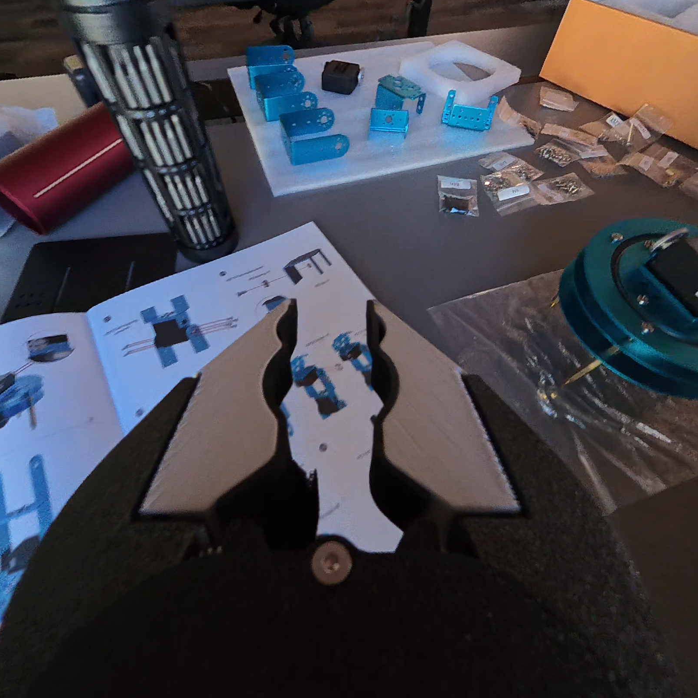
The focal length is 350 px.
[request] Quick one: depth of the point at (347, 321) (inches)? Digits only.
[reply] 11.2
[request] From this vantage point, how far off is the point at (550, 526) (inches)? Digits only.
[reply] 2.5
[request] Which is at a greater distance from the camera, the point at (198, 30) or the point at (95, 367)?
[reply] point at (198, 30)
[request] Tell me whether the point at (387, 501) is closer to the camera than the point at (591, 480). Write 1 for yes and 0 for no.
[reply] 1
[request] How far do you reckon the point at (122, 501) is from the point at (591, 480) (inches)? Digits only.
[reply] 10.5
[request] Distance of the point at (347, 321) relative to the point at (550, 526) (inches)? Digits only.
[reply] 9.1
